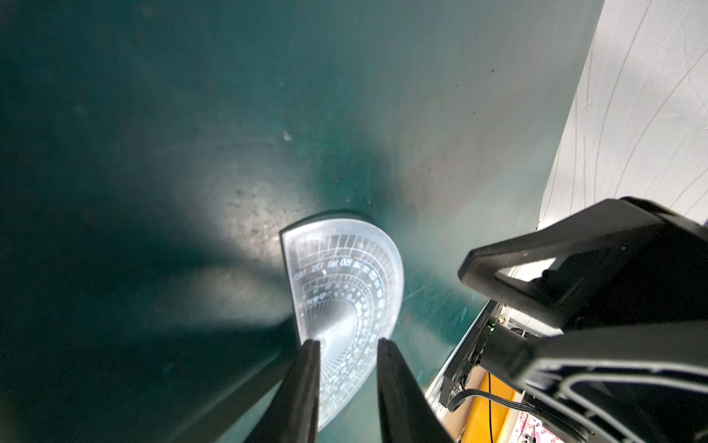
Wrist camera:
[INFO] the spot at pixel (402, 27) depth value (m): 0.084
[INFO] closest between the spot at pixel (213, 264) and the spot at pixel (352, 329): spot at pixel (213, 264)
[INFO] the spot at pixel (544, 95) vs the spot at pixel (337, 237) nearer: spot at pixel (337, 237)
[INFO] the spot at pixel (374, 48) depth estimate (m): 0.078
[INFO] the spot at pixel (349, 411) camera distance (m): 0.141
